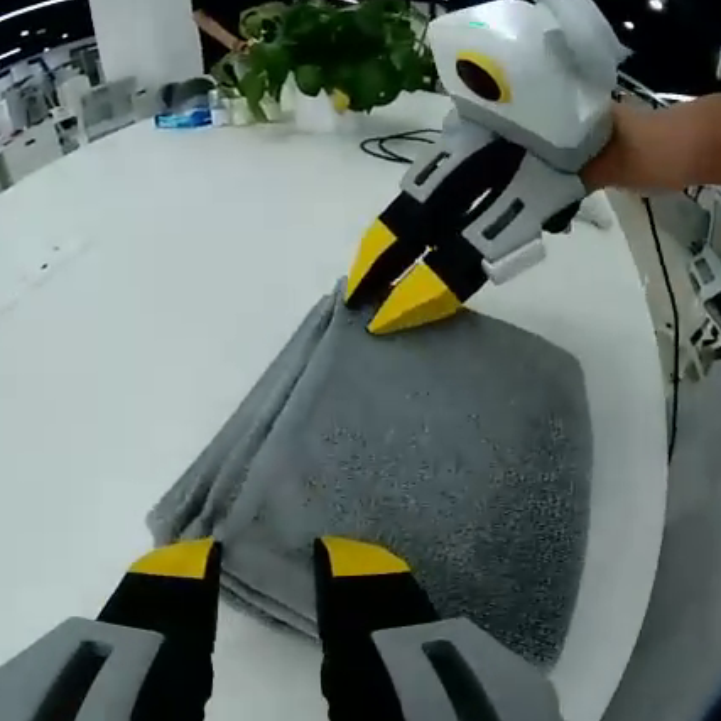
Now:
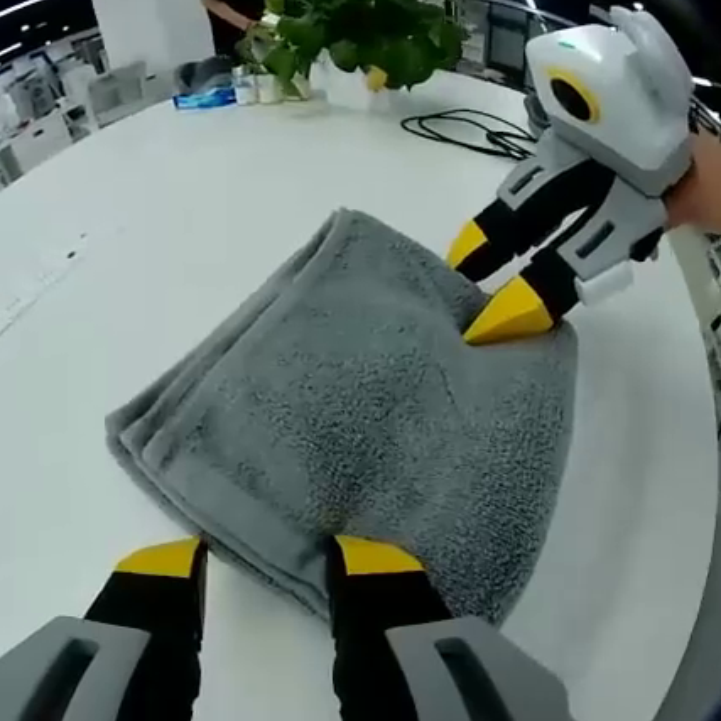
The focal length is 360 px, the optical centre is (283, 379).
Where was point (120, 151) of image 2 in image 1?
[101, 168]
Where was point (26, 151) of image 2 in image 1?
[17, 159]
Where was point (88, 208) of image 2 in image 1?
[67, 222]
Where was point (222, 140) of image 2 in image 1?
[192, 161]
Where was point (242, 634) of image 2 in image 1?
hidden
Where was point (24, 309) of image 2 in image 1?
[5, 310]
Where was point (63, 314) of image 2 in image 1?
[37, 315]
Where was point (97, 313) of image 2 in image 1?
[65, 314]
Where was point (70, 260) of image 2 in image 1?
[47, 269]
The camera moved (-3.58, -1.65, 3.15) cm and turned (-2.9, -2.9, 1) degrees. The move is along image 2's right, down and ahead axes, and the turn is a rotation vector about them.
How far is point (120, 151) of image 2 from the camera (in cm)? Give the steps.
In image 1: (101, 168)
Lens distortion: too large to triangulate
Estimated depth: about 47.9 cm
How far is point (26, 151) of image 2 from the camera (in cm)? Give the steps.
In image 1: (17, 159)
Lens distortion: too large to triangulate
Estimated depth: about 150.7 cm
